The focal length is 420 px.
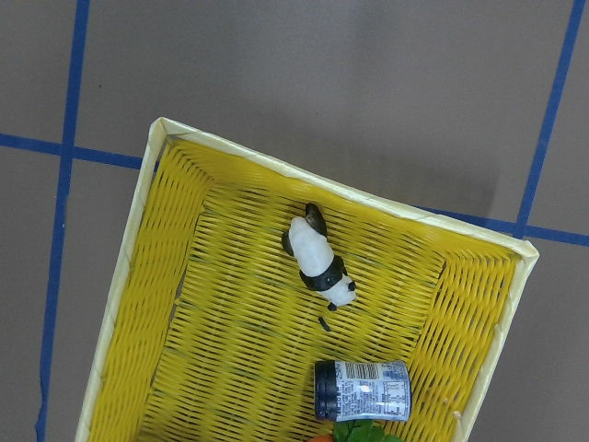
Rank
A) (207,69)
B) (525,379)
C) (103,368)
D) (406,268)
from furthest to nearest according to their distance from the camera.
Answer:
(525,379), (406,268), (207,69), (103,368)

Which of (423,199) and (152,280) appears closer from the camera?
(152,280)

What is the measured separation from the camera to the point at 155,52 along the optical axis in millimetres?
346

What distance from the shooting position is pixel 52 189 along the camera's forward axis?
360mm

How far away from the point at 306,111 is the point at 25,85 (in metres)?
0.231

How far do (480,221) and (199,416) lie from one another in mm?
310

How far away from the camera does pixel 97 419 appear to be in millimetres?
328

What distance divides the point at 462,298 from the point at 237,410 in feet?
0.732

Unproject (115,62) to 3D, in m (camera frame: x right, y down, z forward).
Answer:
(-0.146, -0.129, 0.346)

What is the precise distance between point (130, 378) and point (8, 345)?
12.8 centimetres

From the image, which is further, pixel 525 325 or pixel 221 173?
pixel 525 325

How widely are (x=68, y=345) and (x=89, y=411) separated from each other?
0.084 meters

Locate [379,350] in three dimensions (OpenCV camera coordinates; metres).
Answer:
(0.077, 0.119, 0.387)

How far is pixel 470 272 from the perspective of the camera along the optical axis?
346mm

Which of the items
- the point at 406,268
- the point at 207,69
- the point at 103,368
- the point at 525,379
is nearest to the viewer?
the point at 103,368

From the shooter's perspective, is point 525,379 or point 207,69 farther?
point 525,379

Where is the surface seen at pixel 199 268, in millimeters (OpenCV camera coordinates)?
(-83, 42, 369)

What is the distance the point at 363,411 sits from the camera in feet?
1.131

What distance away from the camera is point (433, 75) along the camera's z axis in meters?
0.359

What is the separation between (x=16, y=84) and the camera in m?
0.346

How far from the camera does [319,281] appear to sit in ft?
1.080

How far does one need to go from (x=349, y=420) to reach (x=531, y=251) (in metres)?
0.214

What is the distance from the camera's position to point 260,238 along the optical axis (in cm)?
36.7
